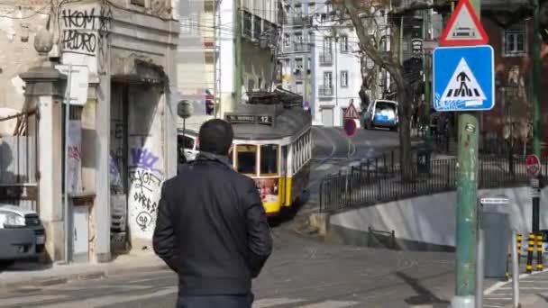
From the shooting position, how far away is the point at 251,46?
185 feet

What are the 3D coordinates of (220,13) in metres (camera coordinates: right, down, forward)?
(-2.67, -6.98, 53.12)

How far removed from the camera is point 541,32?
107 ft

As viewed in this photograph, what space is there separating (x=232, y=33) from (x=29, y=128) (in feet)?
107

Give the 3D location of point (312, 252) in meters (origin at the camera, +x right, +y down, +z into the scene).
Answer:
(1.03, 2.65, 28.62)

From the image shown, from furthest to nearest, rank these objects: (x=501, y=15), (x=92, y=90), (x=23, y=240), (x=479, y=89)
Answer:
(x=501, y=15), (x=92, y=90), (x=23, y=240), (x=479, y=89)

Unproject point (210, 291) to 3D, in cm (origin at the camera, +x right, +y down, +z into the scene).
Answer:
(-37, 79, 612)

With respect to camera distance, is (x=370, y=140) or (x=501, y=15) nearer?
(x=501, y=15)

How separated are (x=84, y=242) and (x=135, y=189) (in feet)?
12.7

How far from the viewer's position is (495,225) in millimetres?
12172

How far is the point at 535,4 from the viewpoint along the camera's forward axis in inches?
1160

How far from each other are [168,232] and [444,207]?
2981 centimetres

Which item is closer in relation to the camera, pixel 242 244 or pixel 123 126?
pixel 242 244

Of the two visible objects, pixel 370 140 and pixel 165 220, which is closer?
pixel 165 220

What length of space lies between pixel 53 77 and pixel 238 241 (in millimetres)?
15221

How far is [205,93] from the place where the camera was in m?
50.7

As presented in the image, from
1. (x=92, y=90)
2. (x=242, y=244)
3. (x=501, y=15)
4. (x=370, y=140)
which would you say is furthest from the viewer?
(x=370, y=140)

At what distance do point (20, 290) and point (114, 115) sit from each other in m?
9.28

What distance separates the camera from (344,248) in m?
31.0

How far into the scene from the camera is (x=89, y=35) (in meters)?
22.8

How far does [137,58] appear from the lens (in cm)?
2458

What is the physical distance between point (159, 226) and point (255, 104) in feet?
97.9

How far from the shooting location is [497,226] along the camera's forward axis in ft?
39.8
